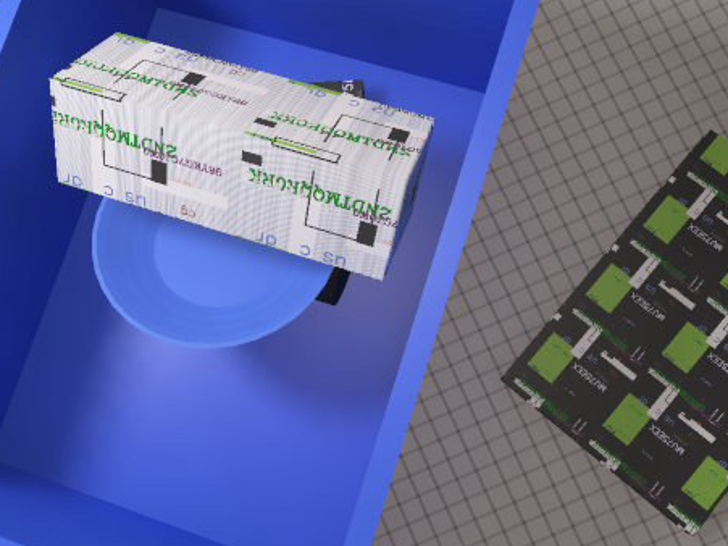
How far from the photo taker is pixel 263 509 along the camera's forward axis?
22.26 inches

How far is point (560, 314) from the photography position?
22.37 inches

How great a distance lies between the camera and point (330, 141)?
42.6 centimetres

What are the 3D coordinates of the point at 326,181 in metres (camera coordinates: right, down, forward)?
(-0.020, -0.048, 0.421)

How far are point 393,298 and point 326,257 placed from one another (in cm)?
14.7

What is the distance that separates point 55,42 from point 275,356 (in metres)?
0.260

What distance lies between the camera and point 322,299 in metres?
0.549

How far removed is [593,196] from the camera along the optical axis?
59.8 cm

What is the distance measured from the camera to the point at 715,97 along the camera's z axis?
60.7cm

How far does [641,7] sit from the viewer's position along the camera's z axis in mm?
622

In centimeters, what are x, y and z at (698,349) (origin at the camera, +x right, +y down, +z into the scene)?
(22.7, 5.2, 55.9)

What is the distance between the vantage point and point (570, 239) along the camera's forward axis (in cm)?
59.3

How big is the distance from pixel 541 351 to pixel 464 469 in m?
0.099

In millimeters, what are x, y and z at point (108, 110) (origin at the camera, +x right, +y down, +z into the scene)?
(-139, -88, 431)

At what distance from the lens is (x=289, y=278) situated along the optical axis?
504 millimetres
